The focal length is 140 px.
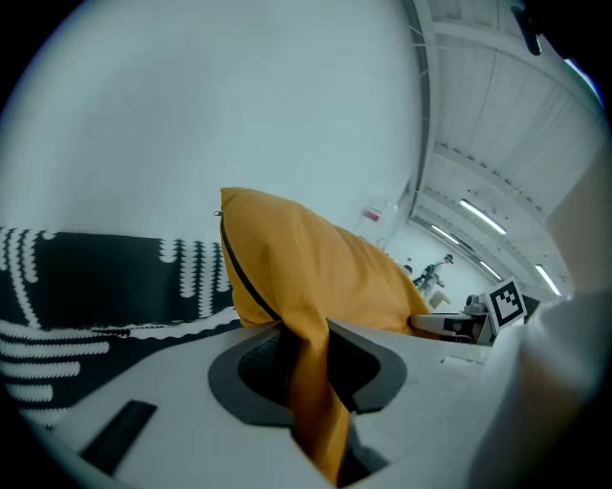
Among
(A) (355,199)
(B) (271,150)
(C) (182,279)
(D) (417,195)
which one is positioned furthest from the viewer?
(D) (417,195)

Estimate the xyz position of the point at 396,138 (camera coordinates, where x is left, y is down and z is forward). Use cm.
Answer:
(-82.7, -99.4, 101.1)

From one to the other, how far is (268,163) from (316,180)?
289 millimetres

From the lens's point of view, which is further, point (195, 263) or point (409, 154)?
point (409, 154)

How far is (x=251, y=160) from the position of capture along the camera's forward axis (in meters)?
0.432

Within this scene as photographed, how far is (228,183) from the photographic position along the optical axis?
16.77 inches

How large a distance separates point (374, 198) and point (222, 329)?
1545mm

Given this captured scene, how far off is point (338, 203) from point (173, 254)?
3.106 feet

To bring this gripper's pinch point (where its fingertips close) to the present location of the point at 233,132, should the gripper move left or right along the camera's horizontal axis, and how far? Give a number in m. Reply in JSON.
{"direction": "left", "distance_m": 0.219}

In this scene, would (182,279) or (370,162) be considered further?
(370,162)

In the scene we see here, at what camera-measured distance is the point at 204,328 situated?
0.455 m

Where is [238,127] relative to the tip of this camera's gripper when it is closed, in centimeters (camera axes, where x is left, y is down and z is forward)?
(20.6, -41.2, 23.0)

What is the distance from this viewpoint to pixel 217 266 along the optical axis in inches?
19.04

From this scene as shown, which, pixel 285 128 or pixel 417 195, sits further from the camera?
pixel 417 195

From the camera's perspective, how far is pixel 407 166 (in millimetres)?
1703

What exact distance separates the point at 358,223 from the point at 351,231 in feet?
0.335

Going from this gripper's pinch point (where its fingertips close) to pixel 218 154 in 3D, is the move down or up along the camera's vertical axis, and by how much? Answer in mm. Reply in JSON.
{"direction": "up", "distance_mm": 329}

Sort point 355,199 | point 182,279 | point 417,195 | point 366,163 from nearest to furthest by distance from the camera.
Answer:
point 182,279 < point 366,163 < point 355,199 < point 417,195

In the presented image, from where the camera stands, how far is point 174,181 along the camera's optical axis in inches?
12.06

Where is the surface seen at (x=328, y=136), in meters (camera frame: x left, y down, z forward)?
(-0.108, -0.516, 0.575)

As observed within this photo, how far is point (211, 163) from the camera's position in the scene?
1.161 ft

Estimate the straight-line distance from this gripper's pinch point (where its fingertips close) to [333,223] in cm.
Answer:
101.8

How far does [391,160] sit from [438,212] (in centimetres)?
475.3

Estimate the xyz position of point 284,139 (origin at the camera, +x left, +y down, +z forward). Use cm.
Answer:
(7.5, -39.4, 46.1)

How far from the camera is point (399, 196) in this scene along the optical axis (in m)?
2.240

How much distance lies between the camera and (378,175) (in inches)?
45.64

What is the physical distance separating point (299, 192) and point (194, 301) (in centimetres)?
63.7
